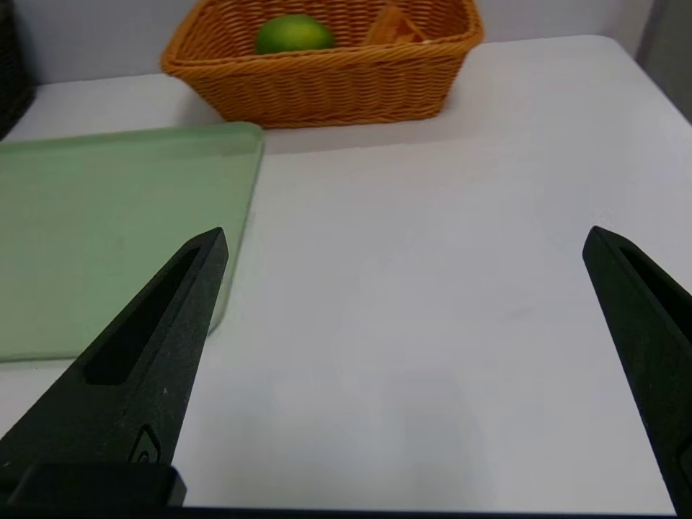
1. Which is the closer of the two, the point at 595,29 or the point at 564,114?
The point at 564,114.
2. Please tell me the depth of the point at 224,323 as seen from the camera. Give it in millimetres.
About 324 millimetres.
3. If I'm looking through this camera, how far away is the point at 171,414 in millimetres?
About 86 millimetres.
